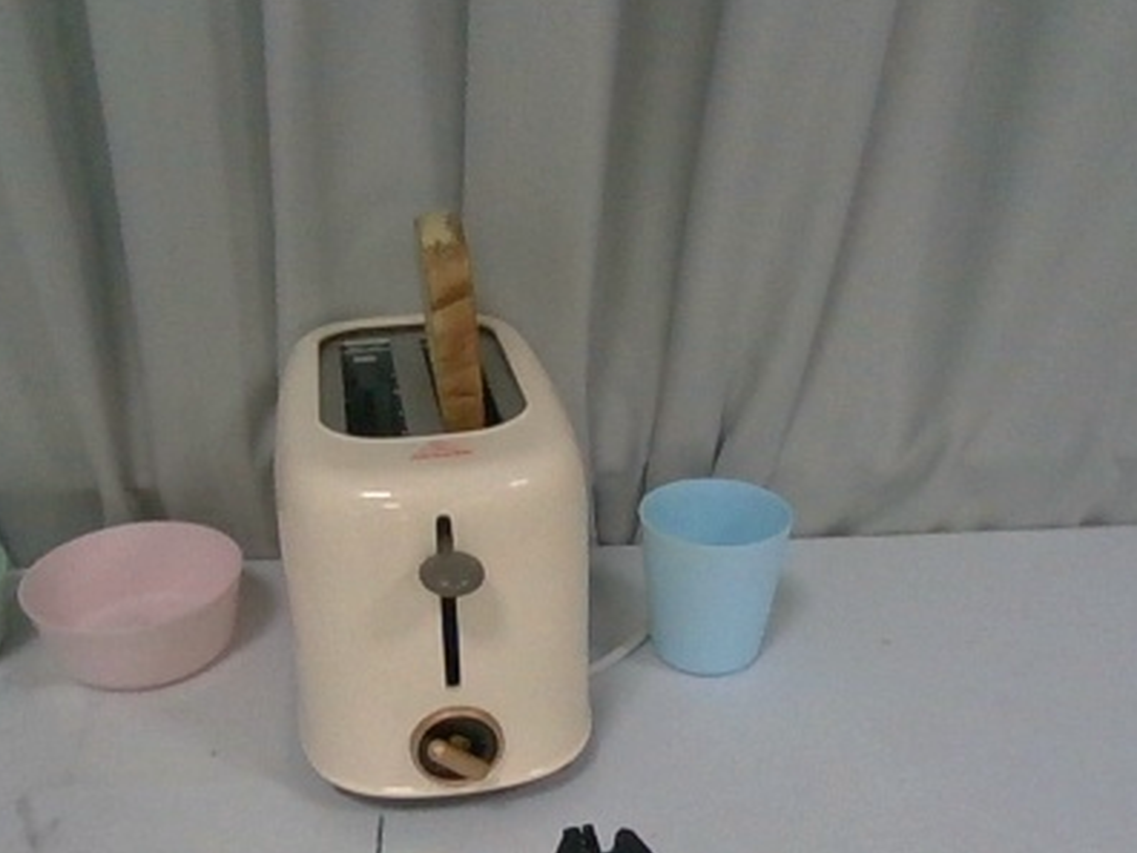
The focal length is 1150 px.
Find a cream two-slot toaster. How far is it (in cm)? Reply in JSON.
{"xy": [432, 544], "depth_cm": 44.3}
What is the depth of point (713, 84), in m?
0.552
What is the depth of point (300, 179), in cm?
56.7
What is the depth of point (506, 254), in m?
0.590
